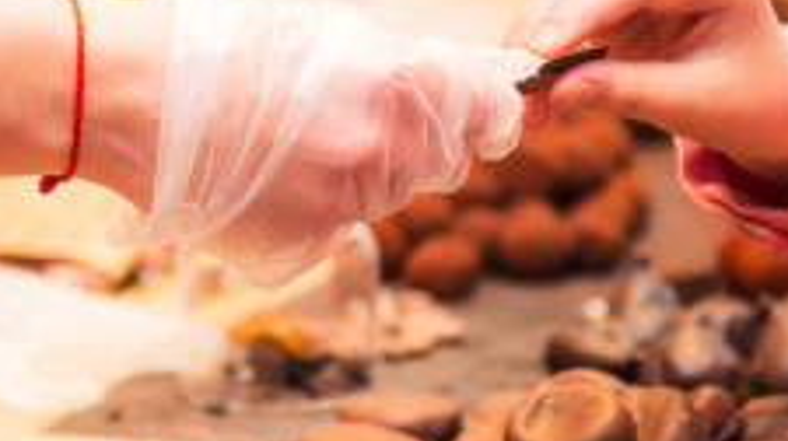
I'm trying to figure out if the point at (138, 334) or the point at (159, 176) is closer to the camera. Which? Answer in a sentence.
Looking at the point at (138, 334) and the point at (159, 176), what sits nearer the lens is the point at (159, 176).
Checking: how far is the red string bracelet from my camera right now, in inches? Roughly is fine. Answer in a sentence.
In this image, the depth of the red string bracelet is roughly 42 inches.
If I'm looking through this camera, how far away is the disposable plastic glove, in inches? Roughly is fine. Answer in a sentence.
The distance between the lens and the disposable plastic glove is 43 inches.
